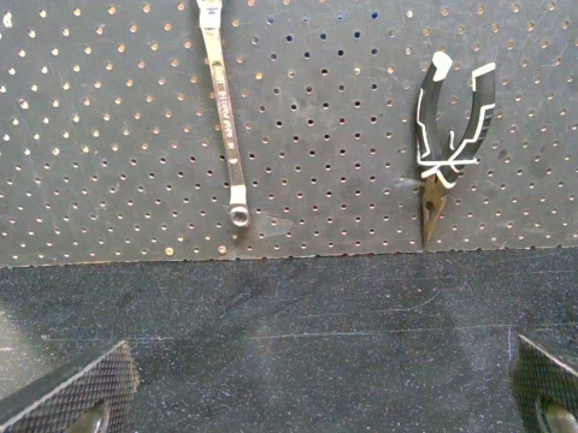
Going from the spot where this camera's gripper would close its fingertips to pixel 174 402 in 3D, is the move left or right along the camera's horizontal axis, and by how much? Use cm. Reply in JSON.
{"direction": "left", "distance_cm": 8.1}

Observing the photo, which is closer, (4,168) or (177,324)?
(177,324)

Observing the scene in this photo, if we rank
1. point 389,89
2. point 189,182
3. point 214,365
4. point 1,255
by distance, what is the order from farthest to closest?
point 1,255 → point 189,182 → point 389,89 → point 214,365

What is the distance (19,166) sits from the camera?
356mm

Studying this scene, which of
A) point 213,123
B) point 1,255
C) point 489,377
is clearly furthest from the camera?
point 1,255

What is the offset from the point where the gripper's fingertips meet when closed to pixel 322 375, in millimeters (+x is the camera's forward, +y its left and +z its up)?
(167, -17, -72)

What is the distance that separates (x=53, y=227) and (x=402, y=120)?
0.336m

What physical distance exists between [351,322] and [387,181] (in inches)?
4.96

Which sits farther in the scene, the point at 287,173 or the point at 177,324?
the point at 287,173

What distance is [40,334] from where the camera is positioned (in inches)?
12.67

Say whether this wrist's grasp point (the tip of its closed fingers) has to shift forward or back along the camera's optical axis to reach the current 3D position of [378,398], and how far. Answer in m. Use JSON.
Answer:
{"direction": "forward", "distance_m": 0.148}

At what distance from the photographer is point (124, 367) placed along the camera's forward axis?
3.92 inches

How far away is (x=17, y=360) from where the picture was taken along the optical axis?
30.1 centimetres

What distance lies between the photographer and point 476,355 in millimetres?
264

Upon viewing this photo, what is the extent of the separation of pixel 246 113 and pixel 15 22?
0.181m

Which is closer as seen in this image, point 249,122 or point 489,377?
point 489,377

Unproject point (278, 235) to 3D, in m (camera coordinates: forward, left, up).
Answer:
(0.371, 0.009, -0.018)

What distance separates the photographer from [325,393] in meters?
0.251

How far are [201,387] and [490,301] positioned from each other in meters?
0.231

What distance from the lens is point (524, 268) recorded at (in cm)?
33.5

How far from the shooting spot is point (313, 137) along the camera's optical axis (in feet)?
1.070

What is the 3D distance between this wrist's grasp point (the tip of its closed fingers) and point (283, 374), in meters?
0.186

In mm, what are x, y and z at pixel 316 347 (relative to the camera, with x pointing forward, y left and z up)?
(285, -20, -96)

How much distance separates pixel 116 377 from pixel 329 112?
263 millimetres

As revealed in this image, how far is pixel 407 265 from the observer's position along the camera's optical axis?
1.167 ft

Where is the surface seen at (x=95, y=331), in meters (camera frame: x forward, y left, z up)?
(0.319, 0.153, -0.092)

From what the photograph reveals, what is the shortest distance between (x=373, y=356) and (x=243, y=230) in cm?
16.7
